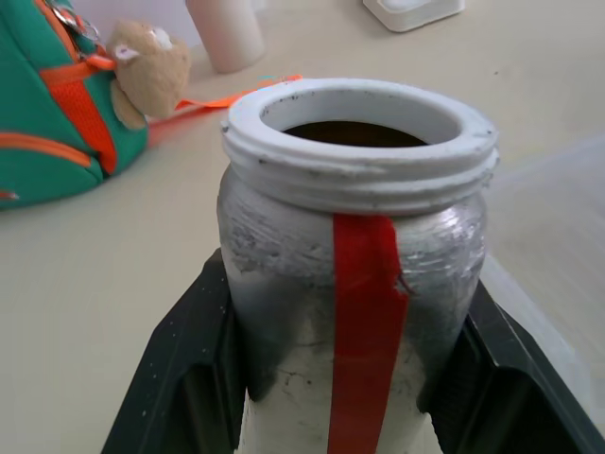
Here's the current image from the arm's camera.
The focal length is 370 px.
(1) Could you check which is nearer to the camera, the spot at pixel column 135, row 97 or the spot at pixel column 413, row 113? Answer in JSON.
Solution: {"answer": "spot at pixel column 413, row 113"}
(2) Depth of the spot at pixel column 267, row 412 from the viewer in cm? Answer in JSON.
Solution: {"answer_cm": 7.3}
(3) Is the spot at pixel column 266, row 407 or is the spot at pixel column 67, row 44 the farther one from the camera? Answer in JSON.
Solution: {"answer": "spot at pixel column 67, row 44"}
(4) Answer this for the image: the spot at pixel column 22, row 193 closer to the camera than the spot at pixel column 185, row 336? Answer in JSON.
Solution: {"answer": false}
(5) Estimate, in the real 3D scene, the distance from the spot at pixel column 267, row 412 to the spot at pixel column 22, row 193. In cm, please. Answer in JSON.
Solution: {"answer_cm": 34.0}
